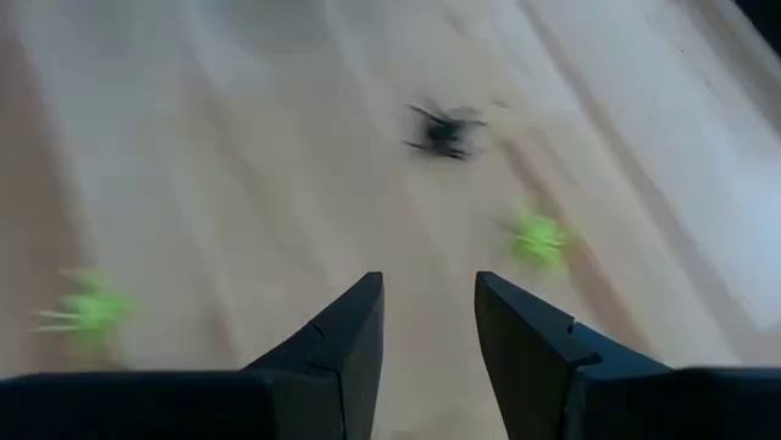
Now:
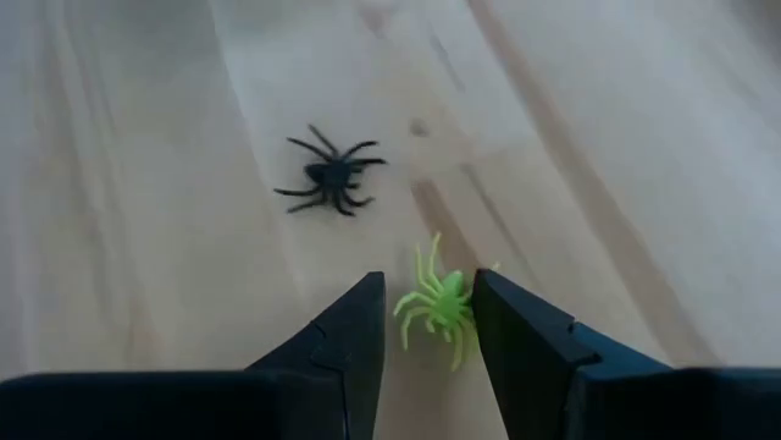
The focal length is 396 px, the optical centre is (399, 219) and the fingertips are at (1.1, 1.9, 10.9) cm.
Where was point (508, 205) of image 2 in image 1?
[568, 160]
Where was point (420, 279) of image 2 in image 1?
[517, 221]
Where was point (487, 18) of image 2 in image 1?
[538, 23]
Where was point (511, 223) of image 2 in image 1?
[572, 173]
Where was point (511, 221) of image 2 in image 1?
[572, 172]
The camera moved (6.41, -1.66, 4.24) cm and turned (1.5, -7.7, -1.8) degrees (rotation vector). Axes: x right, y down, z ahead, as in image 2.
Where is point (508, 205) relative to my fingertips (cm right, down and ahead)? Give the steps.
Same point in image 1: (568, 160)
Lens distortion: small
With the camera's turn undone = (568, 160) rotated by (-1.5, 7.7, 1.8) degrees = (636, 173)
Parallax in x = 636 - 508 = 128 px
Pixels from centre = 636 - 399 = 237 px
Depth = (focal length × move right - pixels from centre × move ahead) / parallax = (396 × 6.41 - 237 × 4.24) / 128 = (2538.36 - 1004.88) / 128 = 1533.48 / 128 = 12.0 cm
Right of the camera = (x - centre x) × depth / focal length = (508 - 399) × 12.0 / 396 = 3.3 cm
Down from the camera = (y - centre y) × depth / focal length = (205 - 219) × 12.0 / 396 = -0.4 cm
Offset = (right, down, depth) - fingertips = (3.3, -0.4, 12.0) - (1.1, 1.9, 10.9) = (2.2, -2.3, 1.1) cm
Between the fingers? no
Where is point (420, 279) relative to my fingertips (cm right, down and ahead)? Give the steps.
Same point in image 1: (517, 221)
Lens distortion: small
With the camera's turn undone = (517, 221) rotated by (-1.5, 7.7, 1.8) degrees = (578, 237)
Parallax in x = 578 - 420 = 158 px
Pixels from centre = 578 - 399 = 179 px
Depth = (focal length × move right - pixels from centre × move ahead) / parallax = (396 × 6.41 - 179 × 4.24) / 158 = (2538.36 - 758.96) / 158 = 1779.4 / 158 = 11.3 cm
Right of the camera = (x - centre x) × depth / focal length = (420 - 399) × 11.3 / 396 = 0.6 cm
Down from the camera = (y - centre y) × depth / focal length = (279 - 219) × 11.3 / 396 = 1.7 cm
Offset = (right, down, depth) - fingertips = (0.6, 1.7, 11.3) - (1.1, 1.9, 10.9) = (-0.5, -0.2, 0.4) cm
Between the fingers? yes
